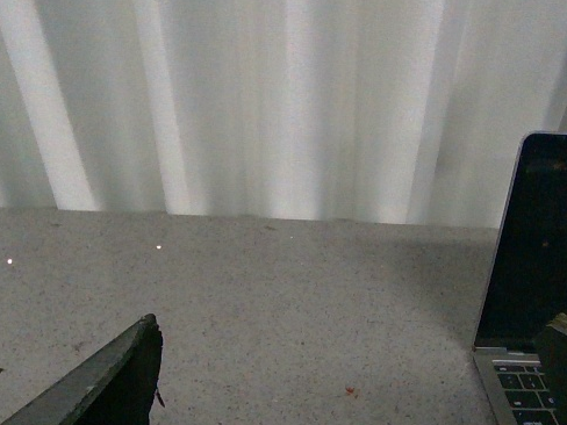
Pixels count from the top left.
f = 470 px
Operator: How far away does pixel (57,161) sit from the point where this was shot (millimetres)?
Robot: 629 mm
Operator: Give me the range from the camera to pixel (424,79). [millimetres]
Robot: 519 mm
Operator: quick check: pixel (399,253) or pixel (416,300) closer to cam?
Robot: pixel (416,300)
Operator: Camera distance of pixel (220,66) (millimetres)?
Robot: 574 mm
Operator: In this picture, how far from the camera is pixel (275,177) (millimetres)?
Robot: 622 mm
